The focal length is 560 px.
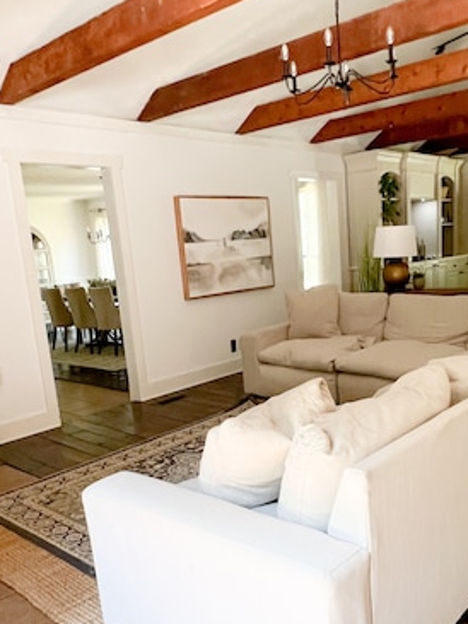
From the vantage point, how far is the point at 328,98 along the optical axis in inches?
203

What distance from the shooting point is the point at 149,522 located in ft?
5.12

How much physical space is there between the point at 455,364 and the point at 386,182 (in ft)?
18.0

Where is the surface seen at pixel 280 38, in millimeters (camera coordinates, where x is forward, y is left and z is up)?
(4641, -395, 2062)

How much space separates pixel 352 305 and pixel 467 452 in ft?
10.6

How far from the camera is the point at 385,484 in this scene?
4.26 feet

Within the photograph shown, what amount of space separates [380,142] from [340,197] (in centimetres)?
80

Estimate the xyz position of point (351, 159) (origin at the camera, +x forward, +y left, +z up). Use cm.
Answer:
(731, -152, 184)

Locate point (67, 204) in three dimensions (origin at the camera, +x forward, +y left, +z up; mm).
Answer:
(9576, 2638, 1622)

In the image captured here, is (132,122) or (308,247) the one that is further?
(308,247)

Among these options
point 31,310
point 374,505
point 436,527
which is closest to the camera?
point 374,505

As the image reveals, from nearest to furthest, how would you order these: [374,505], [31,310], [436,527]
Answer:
[374,505], [436,527], [31,310]

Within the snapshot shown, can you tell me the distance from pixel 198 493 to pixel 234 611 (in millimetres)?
376

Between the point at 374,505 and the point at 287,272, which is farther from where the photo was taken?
the point at 287,272

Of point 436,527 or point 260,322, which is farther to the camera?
point 260,322

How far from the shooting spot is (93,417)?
4.65m

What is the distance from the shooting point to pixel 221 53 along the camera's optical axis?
15.2 feet

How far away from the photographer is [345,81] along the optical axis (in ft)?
11.4

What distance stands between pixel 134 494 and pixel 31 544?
1.30 metres

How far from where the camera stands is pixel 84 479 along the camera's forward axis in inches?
130

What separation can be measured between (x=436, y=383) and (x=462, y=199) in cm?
756

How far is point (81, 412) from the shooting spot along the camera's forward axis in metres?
4.84

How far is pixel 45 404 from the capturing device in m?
4.45
